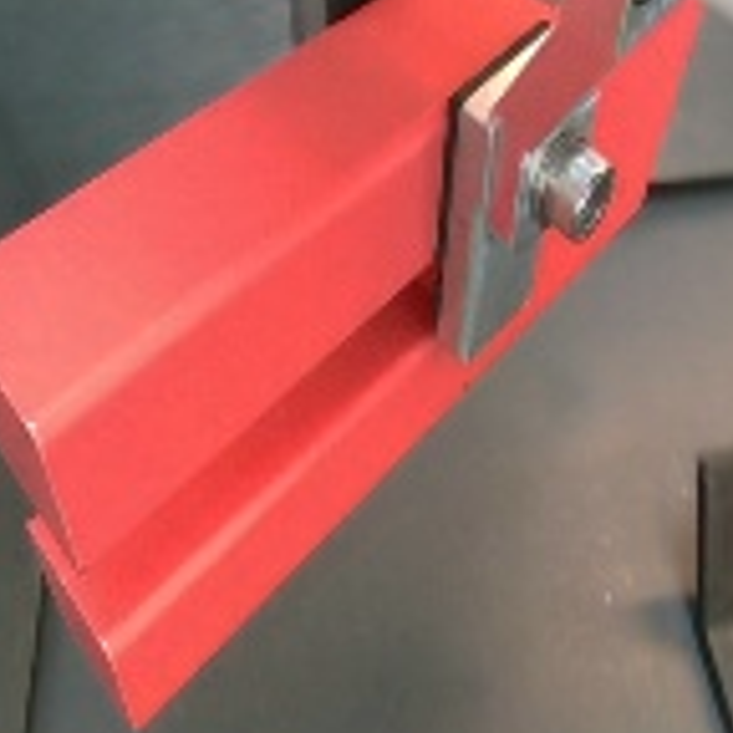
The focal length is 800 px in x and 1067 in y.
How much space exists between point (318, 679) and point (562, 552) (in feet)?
0.283

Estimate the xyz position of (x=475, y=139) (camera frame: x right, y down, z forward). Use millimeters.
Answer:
(16, -25, 121)

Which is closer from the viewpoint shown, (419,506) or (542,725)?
(542,725)

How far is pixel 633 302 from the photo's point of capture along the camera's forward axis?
0.316 m

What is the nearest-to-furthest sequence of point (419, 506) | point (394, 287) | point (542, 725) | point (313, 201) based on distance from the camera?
1. point (313, 201)
2. point (394, 287)
3. point (542, 725)
4. point (419, 506)

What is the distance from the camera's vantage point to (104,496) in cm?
10.2

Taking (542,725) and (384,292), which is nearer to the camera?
(384,292)

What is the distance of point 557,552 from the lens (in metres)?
0.262

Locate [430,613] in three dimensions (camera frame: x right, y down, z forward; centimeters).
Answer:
(2.0, 5.9, 25.2)

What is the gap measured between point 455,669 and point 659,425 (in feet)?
0.345

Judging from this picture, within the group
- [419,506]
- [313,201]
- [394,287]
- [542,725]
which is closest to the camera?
[313,201]

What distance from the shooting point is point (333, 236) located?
0.375 ft

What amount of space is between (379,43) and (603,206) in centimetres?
4.2

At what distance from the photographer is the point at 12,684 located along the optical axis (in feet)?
0.749

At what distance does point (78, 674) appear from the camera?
242mm

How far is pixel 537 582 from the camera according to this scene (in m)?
0.257

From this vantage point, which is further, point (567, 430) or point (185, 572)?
point (567, 430)

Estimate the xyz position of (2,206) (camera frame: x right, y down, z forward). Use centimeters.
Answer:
(-13.6, -4.5, 29.7)

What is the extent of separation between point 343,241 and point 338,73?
24mm

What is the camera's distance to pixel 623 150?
0.590 feet

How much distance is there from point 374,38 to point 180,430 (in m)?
0.060

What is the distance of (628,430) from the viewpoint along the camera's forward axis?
286 mm
